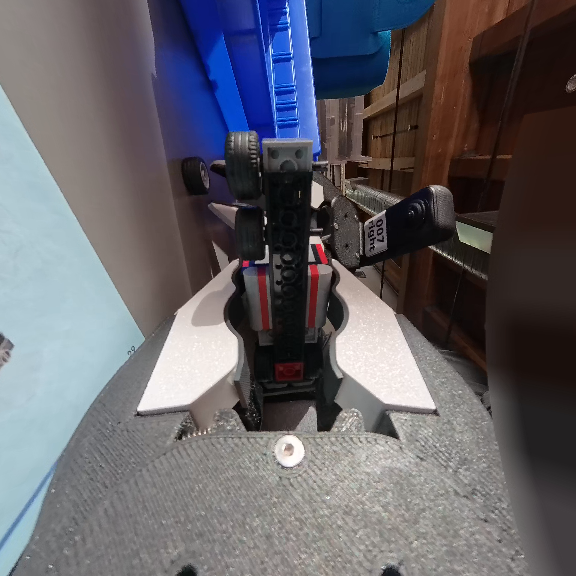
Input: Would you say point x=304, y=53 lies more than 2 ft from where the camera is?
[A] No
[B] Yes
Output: A
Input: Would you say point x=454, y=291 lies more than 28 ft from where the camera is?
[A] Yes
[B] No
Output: B
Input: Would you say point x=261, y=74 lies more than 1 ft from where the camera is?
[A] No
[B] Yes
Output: A
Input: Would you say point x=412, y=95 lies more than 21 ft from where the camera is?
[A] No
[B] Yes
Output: A
